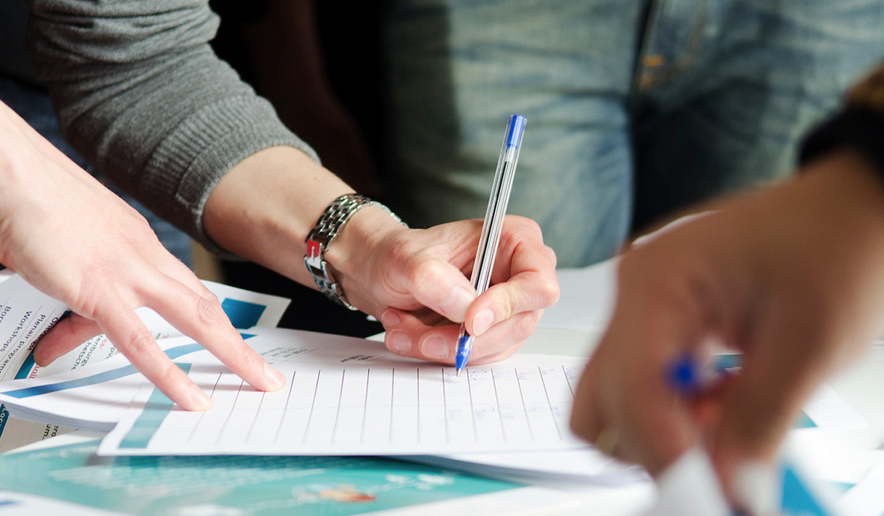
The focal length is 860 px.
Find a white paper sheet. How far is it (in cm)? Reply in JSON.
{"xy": [361, 406], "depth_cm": 43.4}
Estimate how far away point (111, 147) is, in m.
0.619
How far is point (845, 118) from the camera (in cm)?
26.7
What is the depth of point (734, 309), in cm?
27.7
